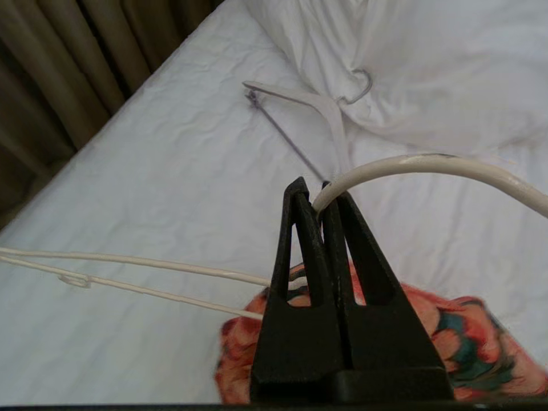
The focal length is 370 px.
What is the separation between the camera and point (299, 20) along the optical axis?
35.80 inches

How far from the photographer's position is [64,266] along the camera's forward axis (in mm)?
728

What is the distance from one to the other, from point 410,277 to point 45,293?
692mm

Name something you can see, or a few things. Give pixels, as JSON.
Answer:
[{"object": "hanger", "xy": [125, 260]}]

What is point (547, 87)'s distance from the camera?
2.284ft

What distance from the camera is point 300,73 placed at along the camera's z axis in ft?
3.044

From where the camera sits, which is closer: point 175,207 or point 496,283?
point 496,283

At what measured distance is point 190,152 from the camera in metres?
0.876

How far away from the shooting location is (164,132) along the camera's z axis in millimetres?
909

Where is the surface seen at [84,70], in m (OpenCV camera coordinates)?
(-0.711, -0.507, 1.413)

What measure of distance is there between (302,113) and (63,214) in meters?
0.586

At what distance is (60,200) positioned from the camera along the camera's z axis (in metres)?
0.827

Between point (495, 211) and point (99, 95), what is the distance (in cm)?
146.1

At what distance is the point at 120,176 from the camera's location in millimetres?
851

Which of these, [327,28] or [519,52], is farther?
[327,28]

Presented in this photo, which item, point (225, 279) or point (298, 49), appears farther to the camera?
point (298, 49)

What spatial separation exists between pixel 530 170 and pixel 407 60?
1.190ft

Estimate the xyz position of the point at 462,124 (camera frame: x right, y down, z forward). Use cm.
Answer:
(40.0, -17.2, 75.8)
